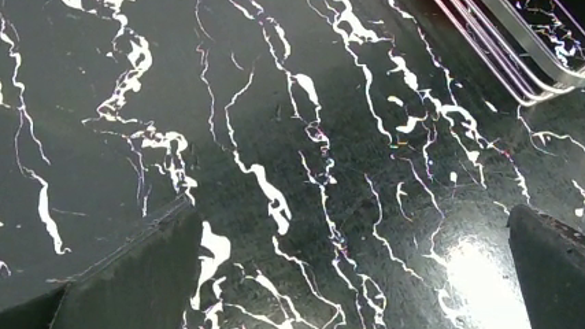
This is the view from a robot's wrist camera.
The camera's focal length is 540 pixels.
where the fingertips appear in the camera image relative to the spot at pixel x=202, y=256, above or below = above
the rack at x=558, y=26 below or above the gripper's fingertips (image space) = above
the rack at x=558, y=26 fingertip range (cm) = 31.6
